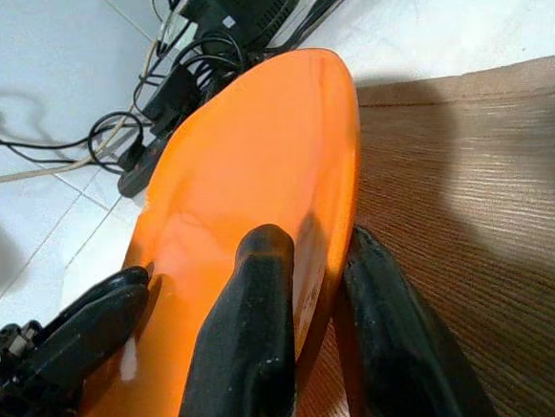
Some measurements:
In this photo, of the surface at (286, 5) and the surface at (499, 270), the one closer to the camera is the surface at (499, 270).
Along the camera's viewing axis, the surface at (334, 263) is 0.079 meters out.
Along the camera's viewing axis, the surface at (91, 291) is 0.225 meters out.
